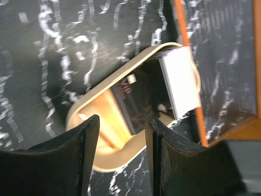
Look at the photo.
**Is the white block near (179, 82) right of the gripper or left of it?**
Going by the photo, right.

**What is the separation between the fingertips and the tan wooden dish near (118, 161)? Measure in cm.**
The gap is 9.3 cm.

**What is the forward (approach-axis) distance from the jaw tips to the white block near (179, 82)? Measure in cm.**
Approx. 5.8 cm.

